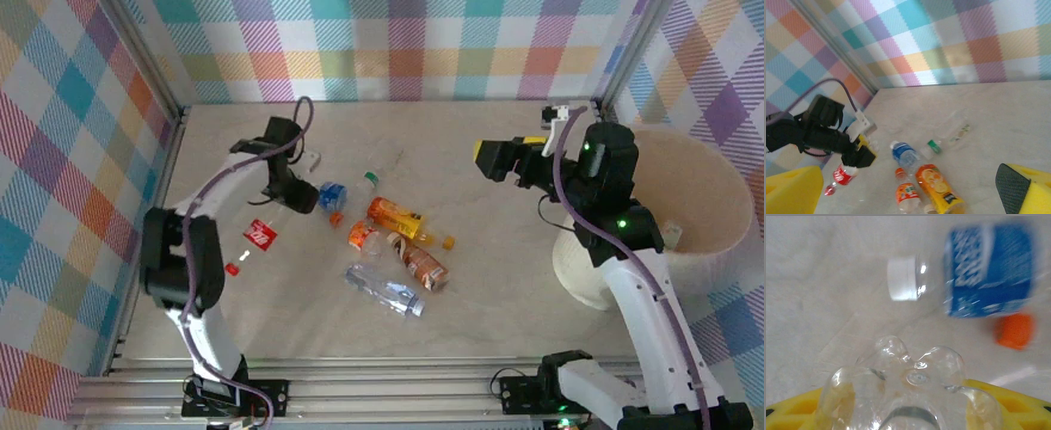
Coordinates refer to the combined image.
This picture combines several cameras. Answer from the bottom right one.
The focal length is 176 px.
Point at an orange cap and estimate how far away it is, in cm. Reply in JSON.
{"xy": [1014, 331], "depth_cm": 13.3}
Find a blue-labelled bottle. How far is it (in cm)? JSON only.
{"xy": [988, 269], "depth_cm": 9.8}
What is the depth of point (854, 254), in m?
0.17
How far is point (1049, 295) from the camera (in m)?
0.16
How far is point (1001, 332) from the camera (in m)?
0.14
